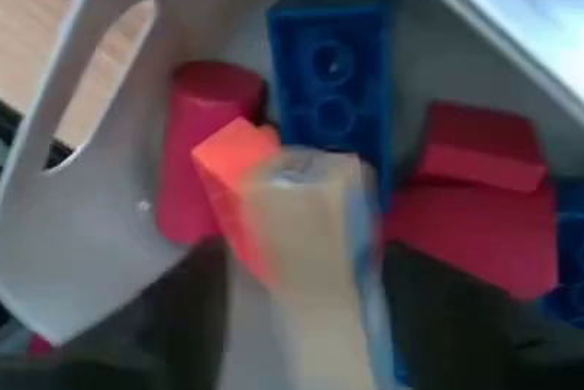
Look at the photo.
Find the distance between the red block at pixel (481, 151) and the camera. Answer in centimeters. approx. 12.9 cm
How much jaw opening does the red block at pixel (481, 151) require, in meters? approx. 0.030 m
